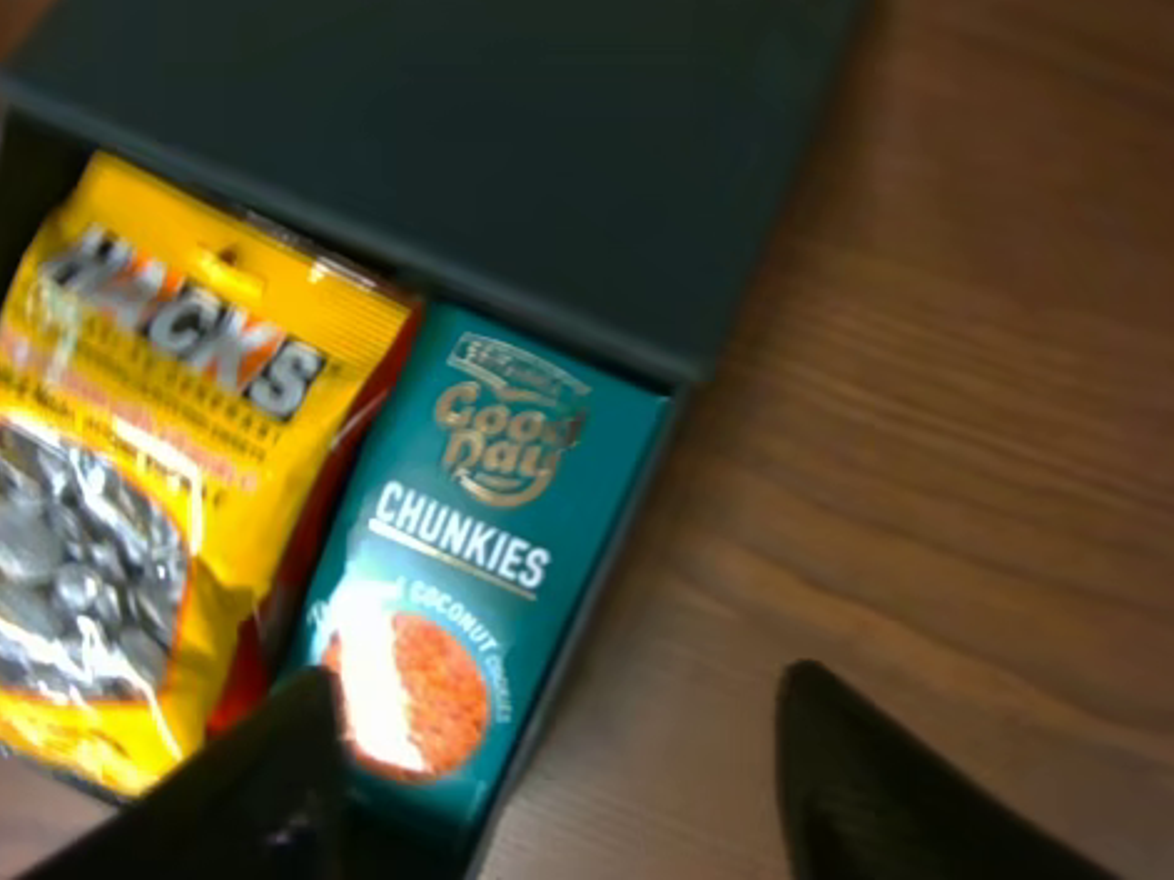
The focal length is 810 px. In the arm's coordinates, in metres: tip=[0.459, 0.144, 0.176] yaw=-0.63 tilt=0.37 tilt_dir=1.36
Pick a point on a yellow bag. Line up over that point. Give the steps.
Yellow bag: at (193, 342)
Going straight down, the gripper lands at: (622, 513)
Offset right in the image ≈ -0.117 m
Offset up in the image ≈ 0.045 m
Image right, in the arm's axes = (cos(yaw), sin(yaw)) = (cos(-0.63), sin(-0.63)) = (0.808, -0.589)
Image up, in the arm's axes = (-sin(yaw), cos(yaw)) = (0.589, 0.808)
Move = offset right * image right + offset up * image up = -0.117 * (0.808, -0.589) + 0.045 * (0.589, 0.808) = (-0.068, 0.105) m
Target = tip + move = (0.459, 0.144) + (-0.068, 0.105) = (0.391, 0.249) m
Distance to move = sqrt((-0.068)^2 + 0.105^2) = 0.125 m
Already lined up (within 0.02 m)? 0.125 >= 0.02, so no
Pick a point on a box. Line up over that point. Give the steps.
Box: at (532, 140)
Going straight down, the gripper lands at: (622, 513)
Offset right in the image ≈ -0.023 m
Offset up in the image ≈ 0.097 m
Image right, in the arm's axes = (cos(yaw), sin(yaw)) = (cos(-0.63), sin(-0.63)) = (0.808, -0.589)
Image up, in the arm's axes = (-sin(yaw), cos(yaw)) = (0.589, 0.808)
Move = offset right * image right + offset up * image up = -0.023 * (0.808, -0.589) + 0.097 * (0.589, 0.808) = (0.039, 0.092) m
Target = tip + move = (0.459, 0.144) + (0.039, 0.092) = (0.498, 0.236) m
Distance to move = sqrt(0.039^2 + 0.092^2) = 0.100 m
Already lined up (within 0.02 m)? 0.100 >= 0.02, so no
